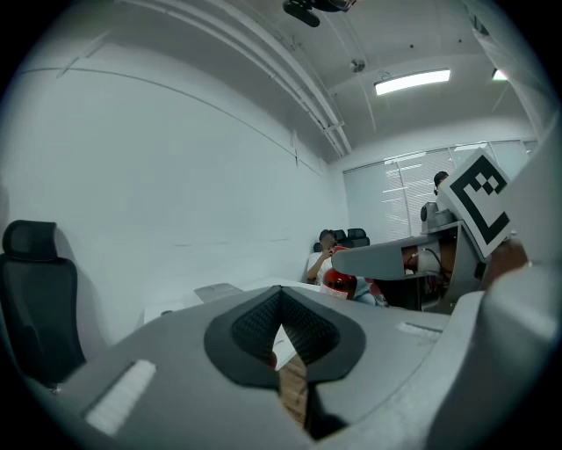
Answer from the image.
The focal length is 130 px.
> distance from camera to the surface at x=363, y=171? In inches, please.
86.3
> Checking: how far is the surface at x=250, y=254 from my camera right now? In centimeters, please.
94.7
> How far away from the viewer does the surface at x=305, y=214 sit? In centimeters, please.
160.8
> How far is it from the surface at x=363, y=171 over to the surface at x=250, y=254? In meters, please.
2.506
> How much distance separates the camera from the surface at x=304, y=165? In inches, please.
69.3
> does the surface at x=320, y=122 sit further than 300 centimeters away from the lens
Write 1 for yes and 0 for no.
0
